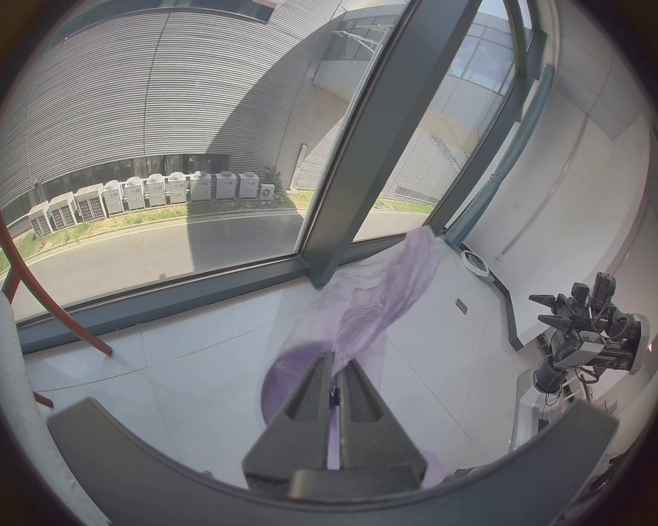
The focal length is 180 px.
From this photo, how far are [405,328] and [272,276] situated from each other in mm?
620

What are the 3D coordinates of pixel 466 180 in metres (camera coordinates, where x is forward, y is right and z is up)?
(1.225, 1.191, 0.710)

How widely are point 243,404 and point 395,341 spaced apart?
1.948ft

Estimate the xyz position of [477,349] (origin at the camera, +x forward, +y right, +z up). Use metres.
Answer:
(0.833, 0.918, -0.537)

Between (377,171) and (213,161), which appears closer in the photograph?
(213,161)

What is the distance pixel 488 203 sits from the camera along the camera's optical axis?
1572 mm

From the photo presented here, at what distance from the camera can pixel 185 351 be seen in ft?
1.231

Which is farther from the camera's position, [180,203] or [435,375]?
[435,375]

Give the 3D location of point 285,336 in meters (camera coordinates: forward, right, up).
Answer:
(0.547, -0.143, -0.239)

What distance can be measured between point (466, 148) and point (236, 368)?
1837 mm

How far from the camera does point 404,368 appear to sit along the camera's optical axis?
1.964 feet

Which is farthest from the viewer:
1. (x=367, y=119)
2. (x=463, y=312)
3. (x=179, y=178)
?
(x=463, y=312)

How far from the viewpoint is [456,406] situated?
52.5cm

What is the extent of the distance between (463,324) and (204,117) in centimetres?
151.0

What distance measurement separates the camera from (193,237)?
0.425 m

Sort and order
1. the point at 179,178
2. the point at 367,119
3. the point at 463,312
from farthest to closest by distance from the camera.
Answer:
the point at 463,312, the point at 367,119, the point at 179,178

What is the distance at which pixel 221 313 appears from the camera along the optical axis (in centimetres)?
49.9

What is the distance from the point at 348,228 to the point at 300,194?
0.193m

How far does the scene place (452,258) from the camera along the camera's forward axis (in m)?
1.714

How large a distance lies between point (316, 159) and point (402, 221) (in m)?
0.917

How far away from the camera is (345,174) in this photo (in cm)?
48.5

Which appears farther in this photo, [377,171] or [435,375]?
[435,375]

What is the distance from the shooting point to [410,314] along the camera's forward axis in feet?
2.730
